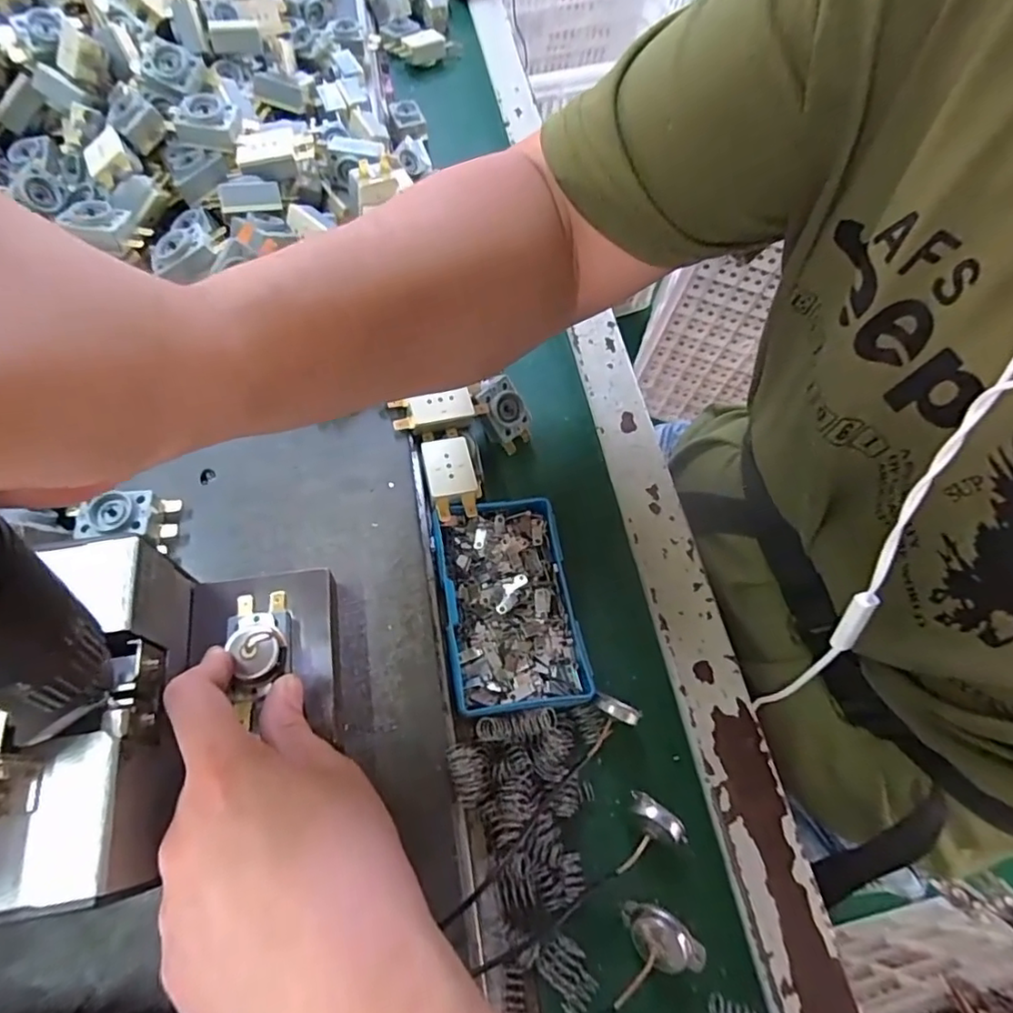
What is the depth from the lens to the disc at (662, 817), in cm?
28.3
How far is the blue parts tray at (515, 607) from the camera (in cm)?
33.1
